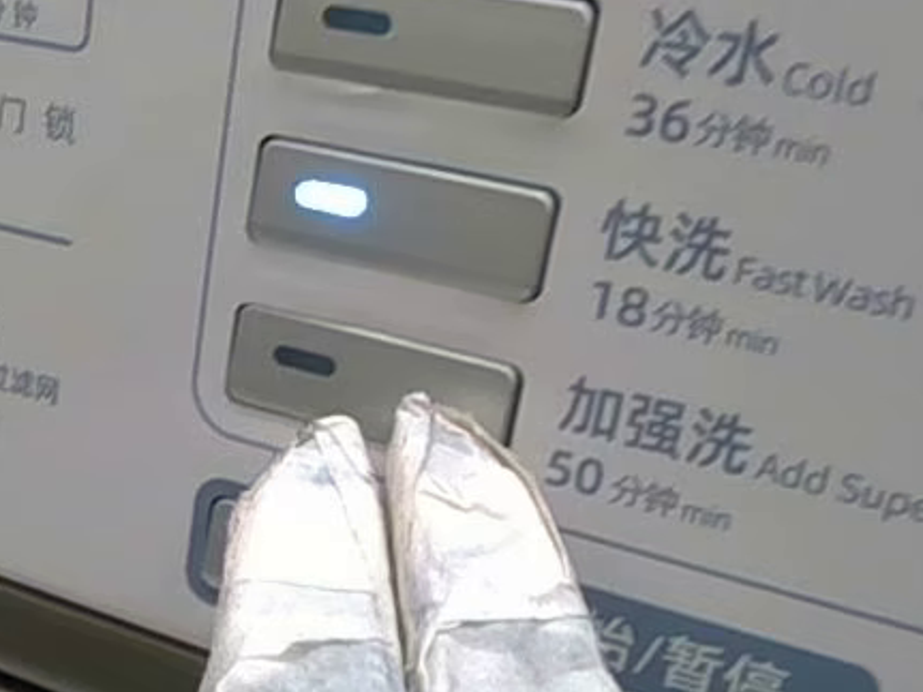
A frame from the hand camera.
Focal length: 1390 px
Which way, up or down in the image, would the fast-wash button at 403,213 have to slide to end up at the bottom program button at 328,363? -> down
Is the fast-wash button at 403,213 under 22 millimeters wide? -> yes
